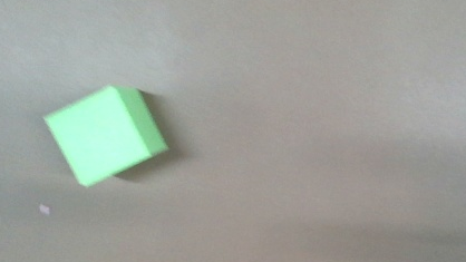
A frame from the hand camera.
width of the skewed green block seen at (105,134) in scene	78 mm
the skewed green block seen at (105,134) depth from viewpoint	344 mm
